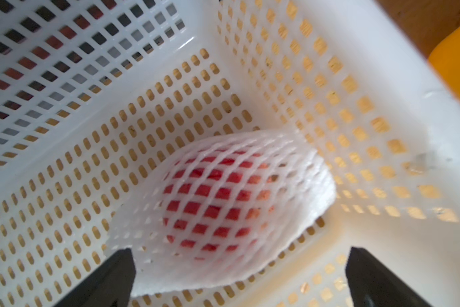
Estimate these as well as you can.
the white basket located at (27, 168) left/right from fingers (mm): left by 174
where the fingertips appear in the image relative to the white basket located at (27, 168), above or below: below
